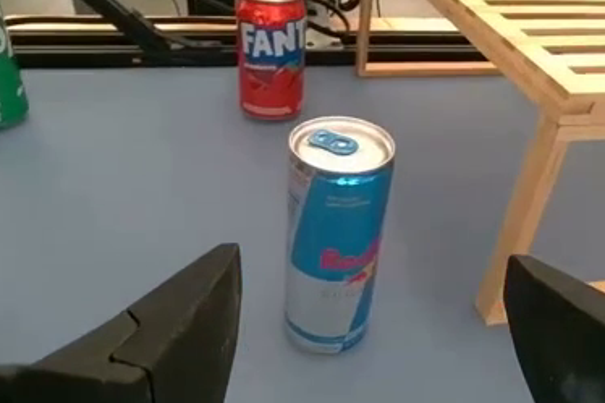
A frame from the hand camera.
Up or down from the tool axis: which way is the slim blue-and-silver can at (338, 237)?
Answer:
Down.
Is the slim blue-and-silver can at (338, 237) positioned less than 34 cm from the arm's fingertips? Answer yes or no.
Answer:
Yes.
